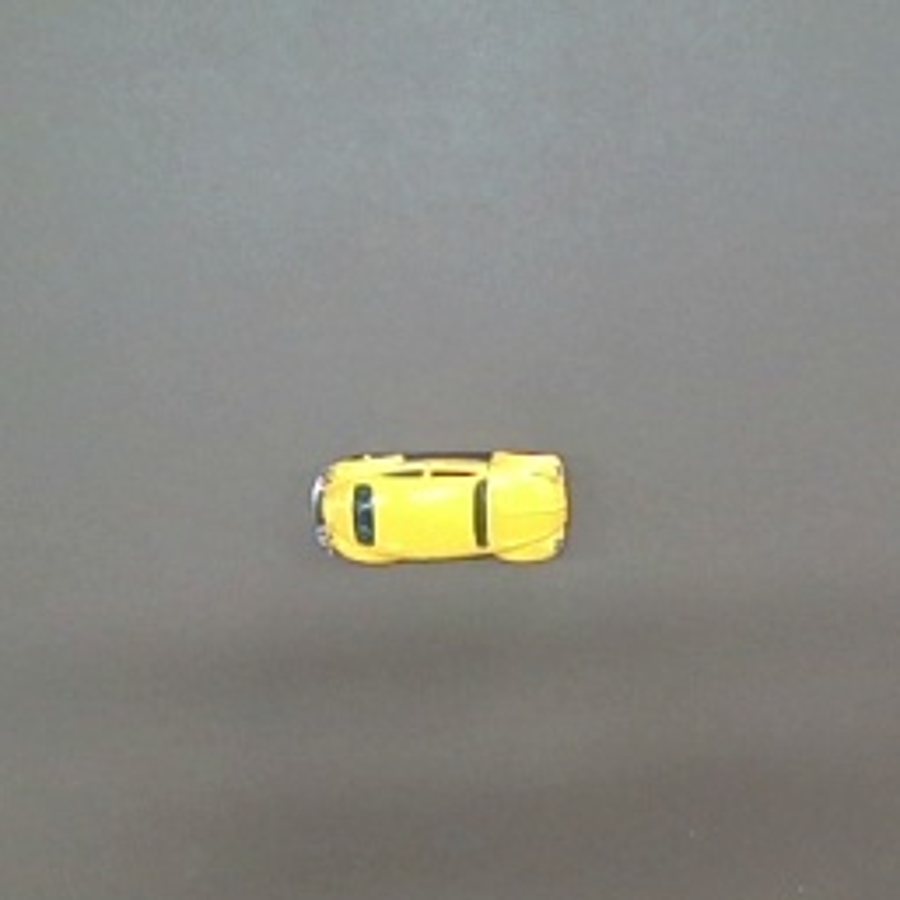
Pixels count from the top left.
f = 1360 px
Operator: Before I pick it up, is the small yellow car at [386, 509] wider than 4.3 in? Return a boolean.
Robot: False
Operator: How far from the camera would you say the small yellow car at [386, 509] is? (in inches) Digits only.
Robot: 22.6
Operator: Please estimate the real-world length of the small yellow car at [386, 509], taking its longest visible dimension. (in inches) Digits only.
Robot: 4.3
